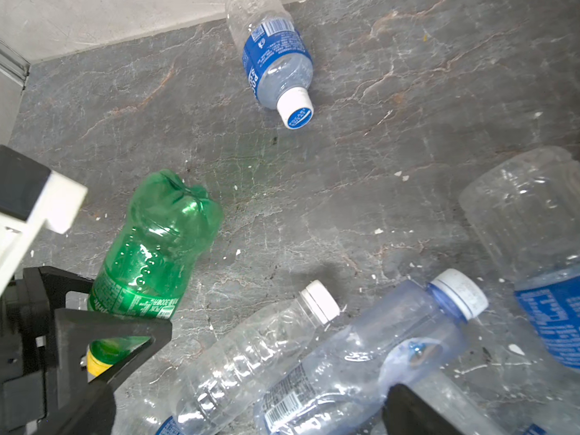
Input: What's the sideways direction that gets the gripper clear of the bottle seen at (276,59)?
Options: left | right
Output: left
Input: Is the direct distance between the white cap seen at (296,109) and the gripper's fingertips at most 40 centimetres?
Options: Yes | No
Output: Yes
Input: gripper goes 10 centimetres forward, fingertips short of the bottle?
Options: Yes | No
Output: Yes
